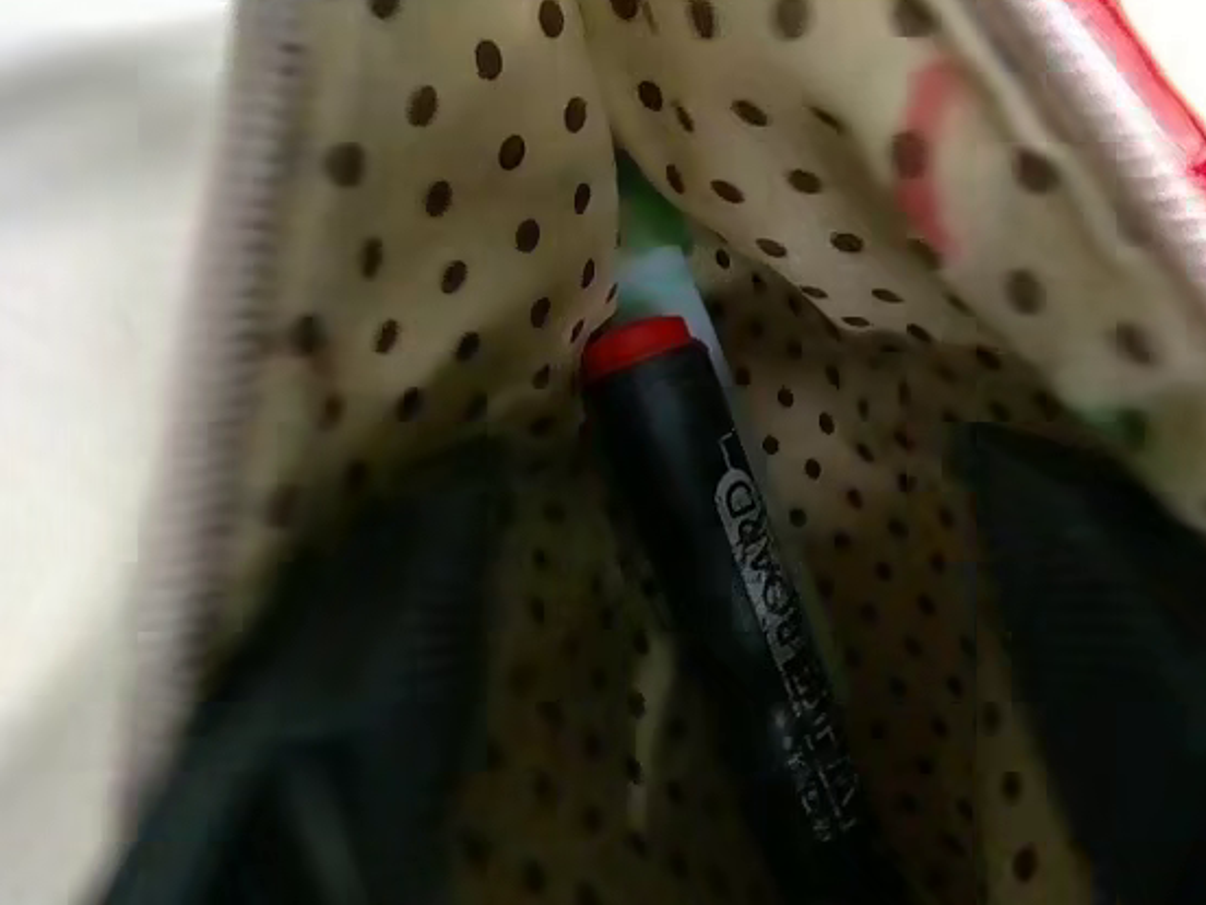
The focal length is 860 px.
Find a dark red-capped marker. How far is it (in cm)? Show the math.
Location: (656, 398)
Endpoints: (682, 648), (799, 604)
Apparent span = √((799 − 682)² + (648 − 604)²) = 125 px
True span ≈ 1.7 cm
Distance = focal length × true span / apparent span = 860 × 1.7 / 125 = 11.7 cm
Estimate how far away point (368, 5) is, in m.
0.063
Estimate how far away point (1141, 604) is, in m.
0.065
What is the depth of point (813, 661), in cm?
11.9
